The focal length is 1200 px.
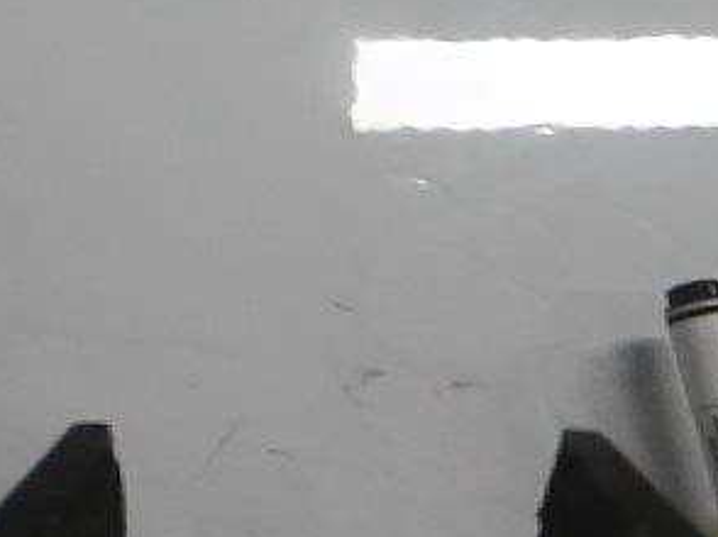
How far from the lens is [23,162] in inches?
11.70

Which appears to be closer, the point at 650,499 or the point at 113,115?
the point at 650,499

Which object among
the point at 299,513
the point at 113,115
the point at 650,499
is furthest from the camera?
the point at 113,115

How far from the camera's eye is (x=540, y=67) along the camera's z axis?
0.319 m

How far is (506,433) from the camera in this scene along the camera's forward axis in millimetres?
290

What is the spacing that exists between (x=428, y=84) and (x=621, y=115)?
0.052m

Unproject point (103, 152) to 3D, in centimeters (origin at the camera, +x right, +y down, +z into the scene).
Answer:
(-6.4, -2.9, 30.0)

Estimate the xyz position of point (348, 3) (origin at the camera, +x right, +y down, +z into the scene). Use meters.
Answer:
(-0.003, -0.071, 0.319)

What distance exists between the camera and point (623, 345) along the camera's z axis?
0.299m

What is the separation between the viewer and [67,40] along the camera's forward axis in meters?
0.308

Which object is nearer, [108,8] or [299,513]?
[299,513]

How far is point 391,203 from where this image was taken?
0.303m

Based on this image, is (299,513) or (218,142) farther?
(218,142)

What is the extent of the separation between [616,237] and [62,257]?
13.8 cm

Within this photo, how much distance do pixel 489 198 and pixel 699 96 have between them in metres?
0.066

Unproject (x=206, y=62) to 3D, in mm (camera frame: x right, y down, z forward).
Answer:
(-40, -54, 310)

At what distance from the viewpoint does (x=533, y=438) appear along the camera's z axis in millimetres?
290

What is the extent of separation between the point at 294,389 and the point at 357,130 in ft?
0.226

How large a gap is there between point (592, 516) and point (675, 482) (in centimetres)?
20.2

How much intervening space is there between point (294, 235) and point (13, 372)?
74 mm

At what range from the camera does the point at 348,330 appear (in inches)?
11.54

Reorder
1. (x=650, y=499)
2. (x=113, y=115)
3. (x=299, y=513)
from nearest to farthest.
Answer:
(x=650, y=499) → (x=299, y=513) → (x=113, y=115)

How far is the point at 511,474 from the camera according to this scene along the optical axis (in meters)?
0.287
